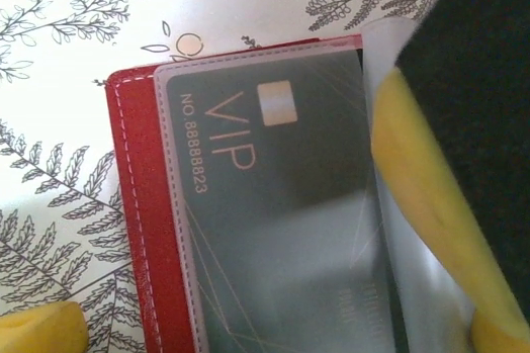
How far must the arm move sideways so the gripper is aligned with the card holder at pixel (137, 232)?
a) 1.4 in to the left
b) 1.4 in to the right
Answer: a
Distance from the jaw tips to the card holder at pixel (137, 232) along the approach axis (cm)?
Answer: 1.0 cm.
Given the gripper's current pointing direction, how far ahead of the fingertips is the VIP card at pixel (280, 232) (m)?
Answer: 0.010 m.
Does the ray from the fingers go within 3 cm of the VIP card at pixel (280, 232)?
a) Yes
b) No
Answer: a
